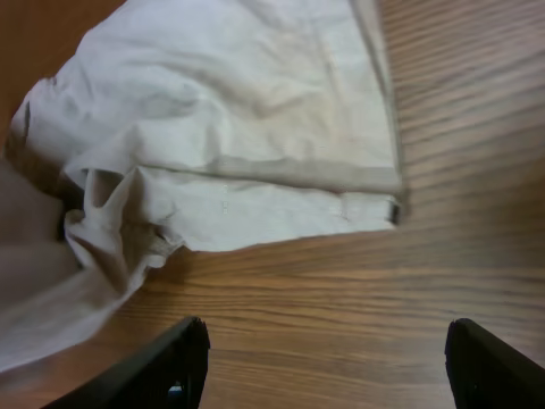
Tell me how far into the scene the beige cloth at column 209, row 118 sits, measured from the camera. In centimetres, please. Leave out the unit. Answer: 29.1
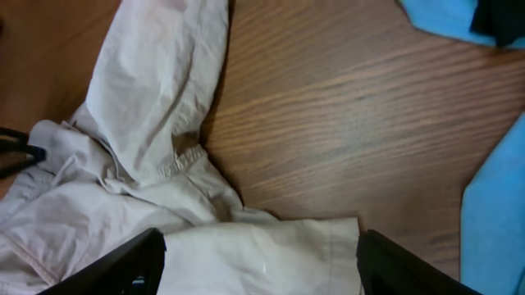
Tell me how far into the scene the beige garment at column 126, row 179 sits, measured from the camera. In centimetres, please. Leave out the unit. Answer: 31.2
